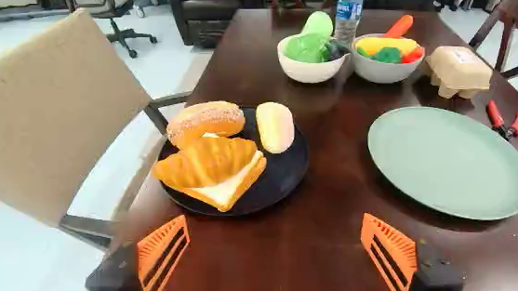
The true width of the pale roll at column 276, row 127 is 6.1 cm.
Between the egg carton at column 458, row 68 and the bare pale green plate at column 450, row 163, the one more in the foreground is the bare pale green plate.
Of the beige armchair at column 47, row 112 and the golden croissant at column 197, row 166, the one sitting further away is the beige armchair.
